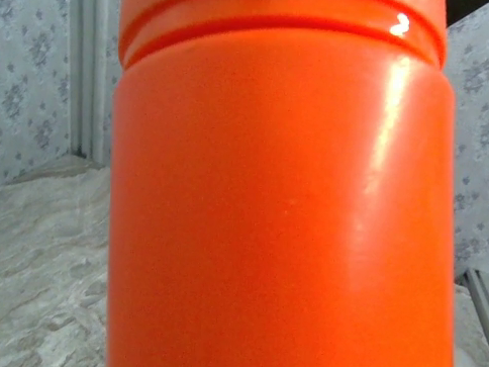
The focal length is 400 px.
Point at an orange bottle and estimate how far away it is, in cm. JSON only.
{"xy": [280, 263], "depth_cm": 4.7}
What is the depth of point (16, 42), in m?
0.53
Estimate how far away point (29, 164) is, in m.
0.62
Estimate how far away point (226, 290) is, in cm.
4.7
